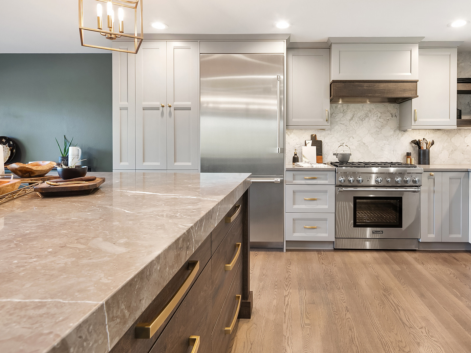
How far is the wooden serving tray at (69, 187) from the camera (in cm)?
128.3
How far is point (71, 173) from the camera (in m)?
1.483
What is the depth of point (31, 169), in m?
1.575
